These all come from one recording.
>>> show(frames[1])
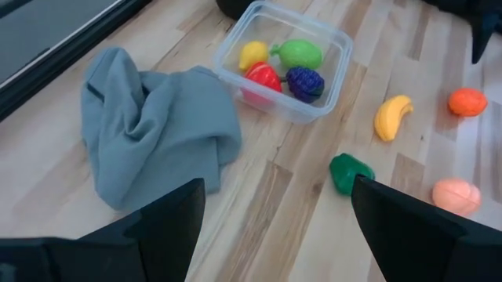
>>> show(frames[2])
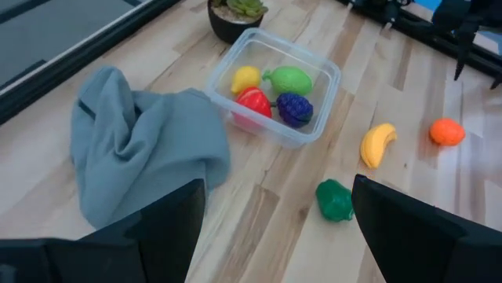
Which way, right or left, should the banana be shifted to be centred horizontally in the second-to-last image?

left

